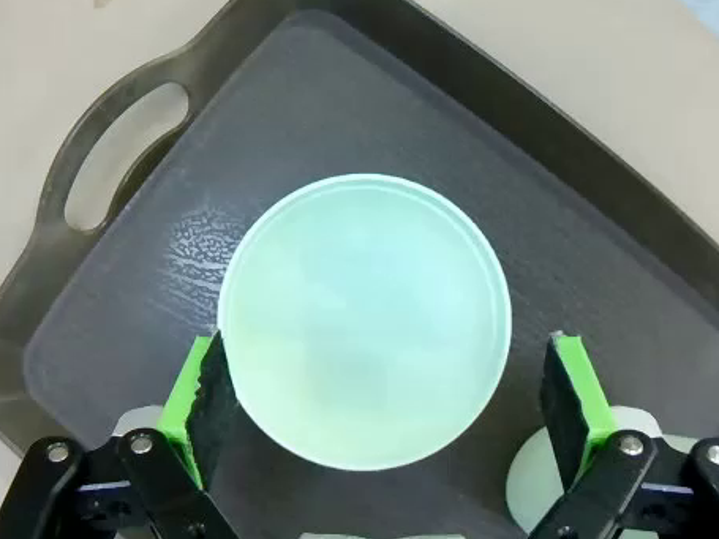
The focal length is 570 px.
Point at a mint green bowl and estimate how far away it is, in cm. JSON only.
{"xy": [365, 310], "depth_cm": 22.1}
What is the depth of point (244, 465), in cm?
23.8
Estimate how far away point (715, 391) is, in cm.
27.8
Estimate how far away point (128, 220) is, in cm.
25.1
